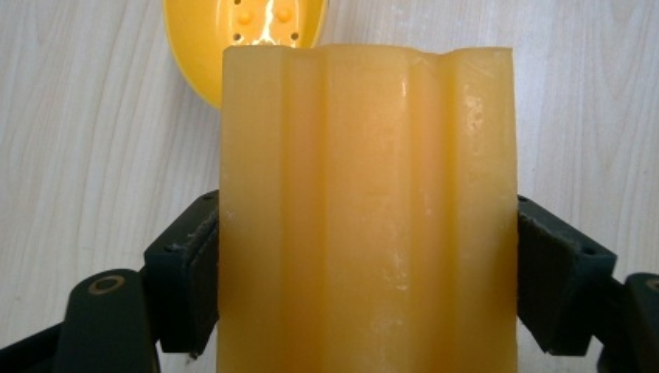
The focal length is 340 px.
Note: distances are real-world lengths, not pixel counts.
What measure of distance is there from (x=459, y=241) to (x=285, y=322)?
0.140ft

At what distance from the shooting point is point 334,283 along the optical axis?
74mm

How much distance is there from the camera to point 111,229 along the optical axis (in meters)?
0.20

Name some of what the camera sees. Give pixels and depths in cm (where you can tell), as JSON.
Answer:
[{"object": "block", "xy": [366, 210], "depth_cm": 7.4}, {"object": "bowl", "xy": [241, 42]}]

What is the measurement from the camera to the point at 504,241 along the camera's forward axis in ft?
0.25

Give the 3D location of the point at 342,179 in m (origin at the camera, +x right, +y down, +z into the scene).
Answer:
(0.003, -0.002, 0.074)

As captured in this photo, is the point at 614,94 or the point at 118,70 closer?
the point at 614,94

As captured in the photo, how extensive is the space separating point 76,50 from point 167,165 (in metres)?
0.10

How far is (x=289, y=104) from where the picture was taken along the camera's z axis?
0.08 meters

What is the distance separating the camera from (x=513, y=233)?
7.6cm

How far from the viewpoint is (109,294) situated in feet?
0.20

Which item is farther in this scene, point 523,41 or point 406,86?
point 523,41

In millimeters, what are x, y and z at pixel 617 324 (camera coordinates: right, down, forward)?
(54, 26, 63)

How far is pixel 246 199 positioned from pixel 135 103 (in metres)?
0.18

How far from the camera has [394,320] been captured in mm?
73

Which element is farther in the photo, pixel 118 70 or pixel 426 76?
pixel 118 70

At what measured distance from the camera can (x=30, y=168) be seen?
21.4cm
